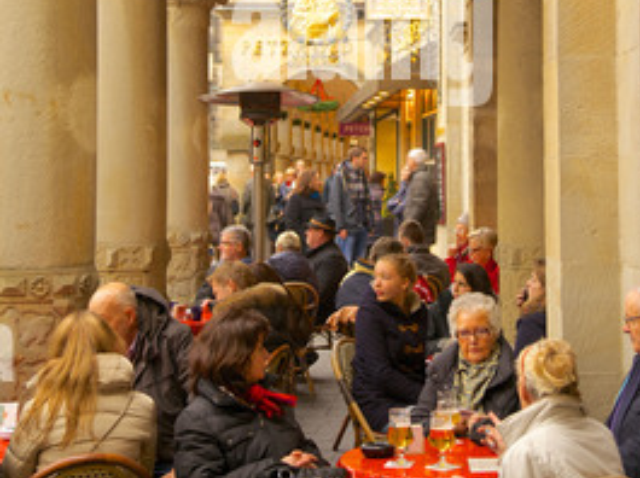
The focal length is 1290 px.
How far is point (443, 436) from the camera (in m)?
5.102
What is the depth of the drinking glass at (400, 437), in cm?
516.8
